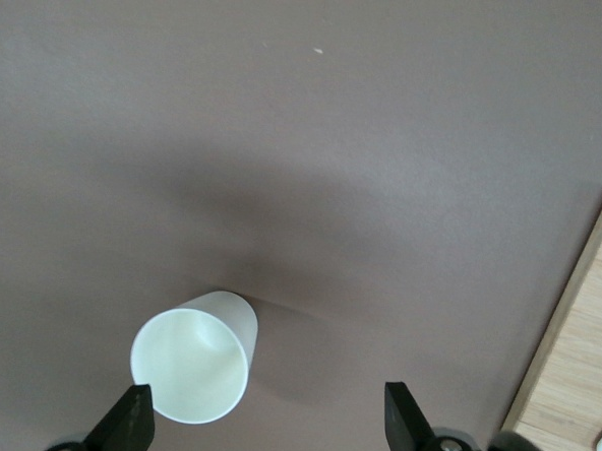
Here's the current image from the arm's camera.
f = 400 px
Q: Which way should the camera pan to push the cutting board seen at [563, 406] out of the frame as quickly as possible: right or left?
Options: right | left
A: left
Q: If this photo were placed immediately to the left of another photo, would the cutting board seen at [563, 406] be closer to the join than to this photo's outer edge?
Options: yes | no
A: yes
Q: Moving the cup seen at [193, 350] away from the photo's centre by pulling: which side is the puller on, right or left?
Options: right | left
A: left
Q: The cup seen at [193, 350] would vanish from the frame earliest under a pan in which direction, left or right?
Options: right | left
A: right
